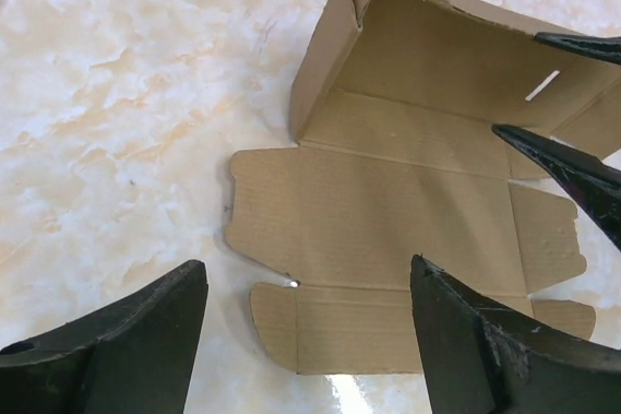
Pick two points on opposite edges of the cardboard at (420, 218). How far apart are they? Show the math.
Actual size: about 21.9 cm
Edges: (370, 373), (490, 4)
Size in pixels = sqrt((490 - 370)^2 + (373 - 4)^2) = 388 px
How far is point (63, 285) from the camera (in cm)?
21.1
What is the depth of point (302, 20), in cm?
31.6
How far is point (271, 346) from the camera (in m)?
0.221
